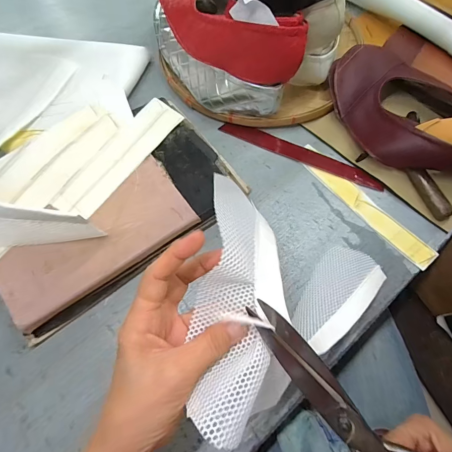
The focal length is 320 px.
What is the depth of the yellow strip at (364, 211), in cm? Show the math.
Edge pixels: (309, 165), (429, 265)
Actual size ≈ 22.6 cm
Apparent size = √((429 − 309)² + (265 − 165)²) = 156 px
Distance from the camera = focal length × actual size ÷ apparent size = 320 × 22.6 ÷ 156 = 46.4 cm
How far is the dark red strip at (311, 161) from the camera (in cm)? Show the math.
Edge pixels: (223, 124), (384, 188)
Actual size ≈ 26.9 cm
Apparent size = √((384 − 223)² + (188 − 124)²) = 173 px
Distance from the camera = focal length × actual size ÷ apparent size = 320 × 26.9 ÷ 173 = 49.8 cm
